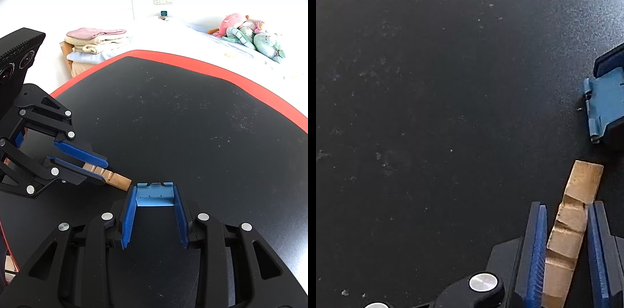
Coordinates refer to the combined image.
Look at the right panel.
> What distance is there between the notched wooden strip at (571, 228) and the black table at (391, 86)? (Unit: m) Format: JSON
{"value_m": 0.121}
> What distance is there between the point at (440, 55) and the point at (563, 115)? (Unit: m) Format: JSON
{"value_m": 0.080}
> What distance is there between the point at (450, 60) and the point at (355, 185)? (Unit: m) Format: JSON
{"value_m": 0.084}
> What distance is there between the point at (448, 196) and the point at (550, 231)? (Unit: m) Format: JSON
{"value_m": 0.044}
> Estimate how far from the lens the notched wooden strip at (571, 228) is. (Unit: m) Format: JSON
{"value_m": 0.125}
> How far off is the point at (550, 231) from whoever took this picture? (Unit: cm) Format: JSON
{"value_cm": 13.2}
